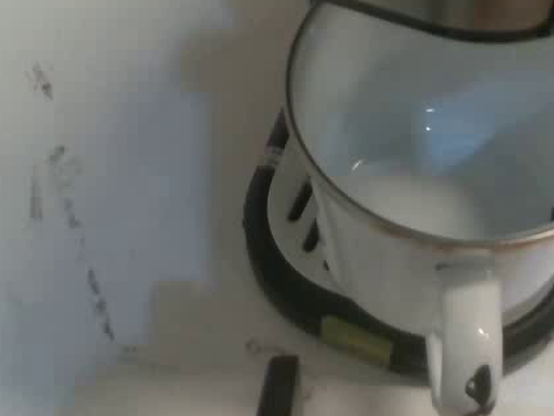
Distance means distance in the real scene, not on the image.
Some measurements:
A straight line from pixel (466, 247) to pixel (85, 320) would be 5.8 inches long.
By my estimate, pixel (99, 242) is 11.2 inches from the camera.
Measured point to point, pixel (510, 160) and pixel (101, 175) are 5.8 inches apart.
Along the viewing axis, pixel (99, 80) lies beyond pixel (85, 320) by 1.9 inches.
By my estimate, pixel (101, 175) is 11.7 inches from the camera.
